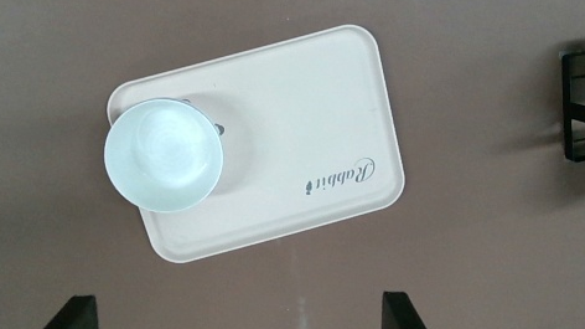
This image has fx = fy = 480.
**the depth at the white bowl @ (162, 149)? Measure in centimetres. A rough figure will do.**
Roughly 53cm.

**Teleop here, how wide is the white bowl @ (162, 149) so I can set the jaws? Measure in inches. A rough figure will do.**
Close to 5in.

